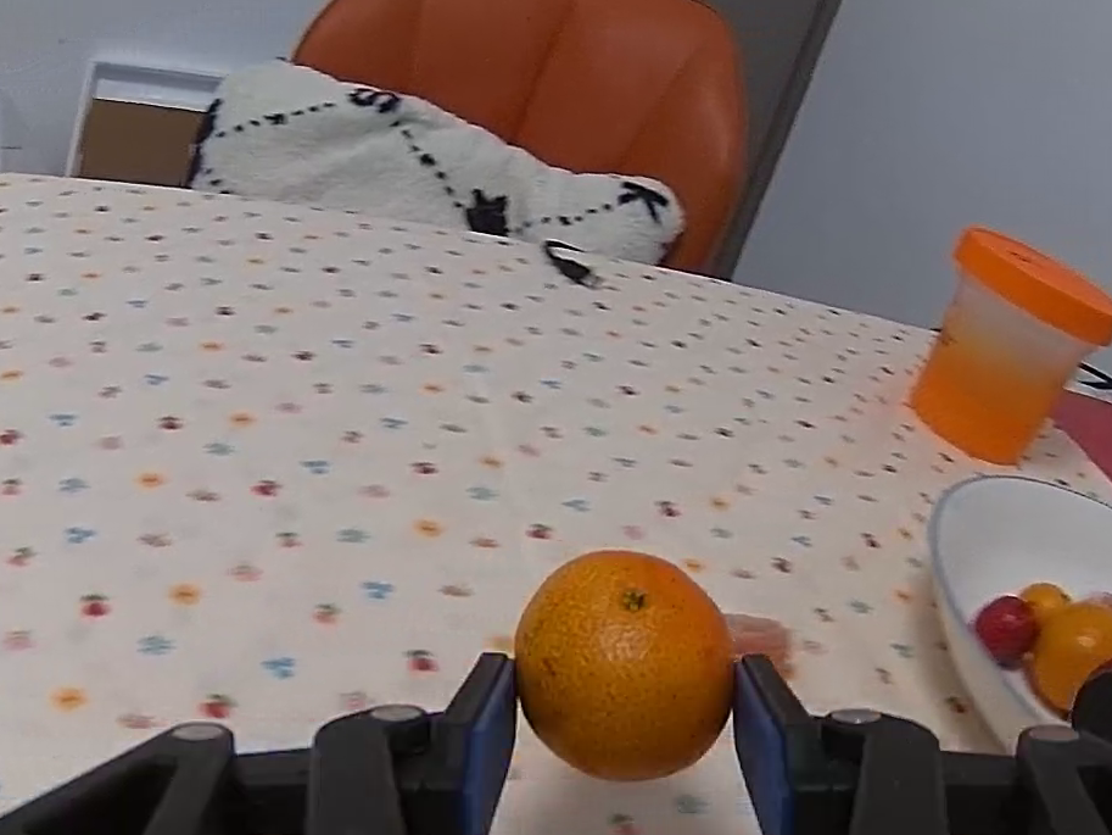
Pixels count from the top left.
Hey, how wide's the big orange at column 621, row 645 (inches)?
1.4 inches.
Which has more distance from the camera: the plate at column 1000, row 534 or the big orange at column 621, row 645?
The plate.
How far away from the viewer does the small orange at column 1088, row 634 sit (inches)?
11.0 inches.
